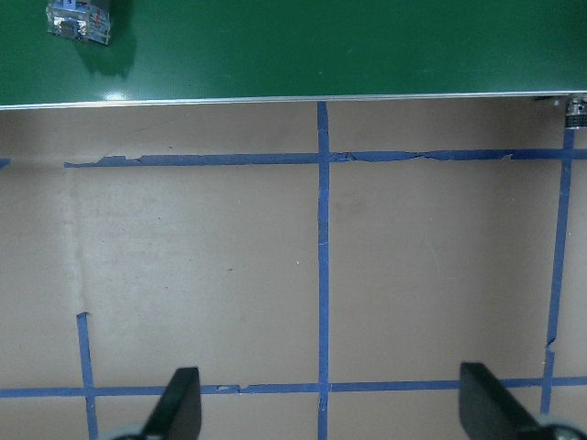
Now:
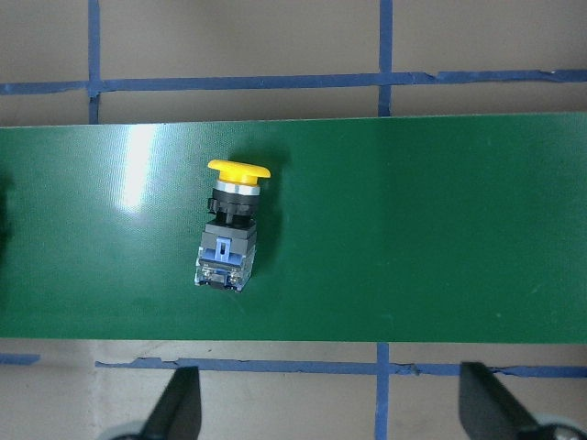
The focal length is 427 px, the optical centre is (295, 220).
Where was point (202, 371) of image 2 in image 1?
[164, 167]
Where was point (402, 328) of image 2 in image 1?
[333, 83]
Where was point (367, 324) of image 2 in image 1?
[304, 80]
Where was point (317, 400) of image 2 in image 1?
[268, 188]
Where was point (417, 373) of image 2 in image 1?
[353, 160]
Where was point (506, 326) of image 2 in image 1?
[420, 79]
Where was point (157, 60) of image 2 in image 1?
out of view
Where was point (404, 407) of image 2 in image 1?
[343, 191]
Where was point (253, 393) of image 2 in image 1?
[211, 185]
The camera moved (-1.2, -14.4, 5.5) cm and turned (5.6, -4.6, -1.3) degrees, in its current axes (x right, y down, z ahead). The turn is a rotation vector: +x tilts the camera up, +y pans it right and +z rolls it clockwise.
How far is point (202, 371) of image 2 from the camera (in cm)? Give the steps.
In image 1: (164, 167)
Lens distortion: small
With the camera's turn undone = (164, 167) rotated by (-5.6, 4.6, 1.3) degrees = (202, 207)
Shift in y = 207 - 371 = -164 px
Pixels from centre = 207 - 220 = -13 px
Depth = (focal length * move down - pixels from centre * move ahead) / shift = (427 * (-14.4) - (-13) * 5.5) / (-164) = (-6148.8 - (-71.5)) / (-164) = -6077.3 / (-164) = 37.1 cm
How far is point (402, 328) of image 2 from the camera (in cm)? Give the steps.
In image 1: (333, 83)
Lens distortion: small
With the camera's turn undone = (333, 83) rotated by (-5.6, 4.6, 1.3) degrees = (369, 128)
Shift in y = 128 - 328 = -200 px
Pixels from centre = 128 - 220 = -92 px
Depth = (focal length * move down - pixels from centre * move ahead) / shift = (427 * (-14.4) - (-92) * 5.5) / (-200) = (-6148.8 - (-506)) / (-200) = -5642.8 / (-200) = 28.2 cm
